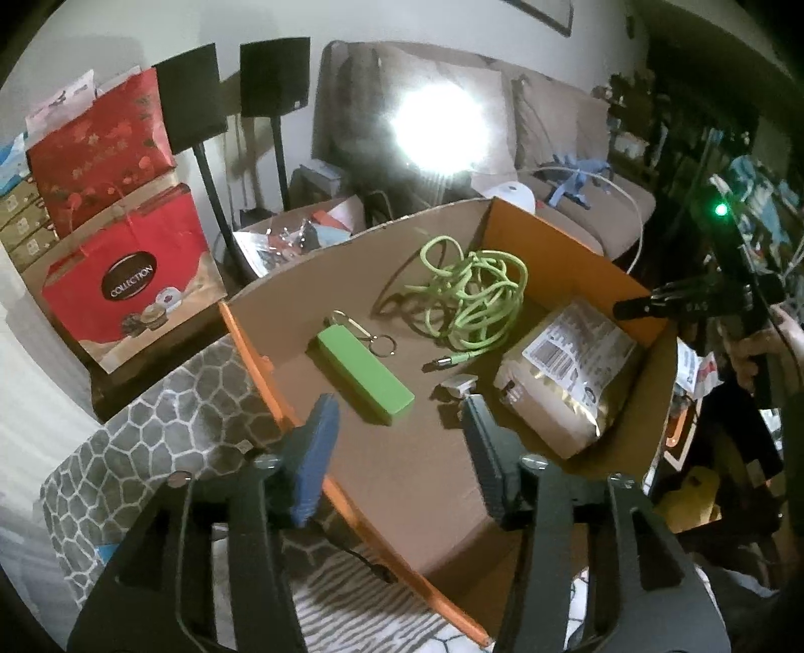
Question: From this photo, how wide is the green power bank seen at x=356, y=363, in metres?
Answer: 0.030 m

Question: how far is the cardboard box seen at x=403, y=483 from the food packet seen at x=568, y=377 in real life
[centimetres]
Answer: 14.3 cm

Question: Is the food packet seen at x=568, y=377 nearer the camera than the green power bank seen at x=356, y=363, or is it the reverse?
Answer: the food packet

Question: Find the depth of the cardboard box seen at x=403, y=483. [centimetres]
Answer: 20.1 cm

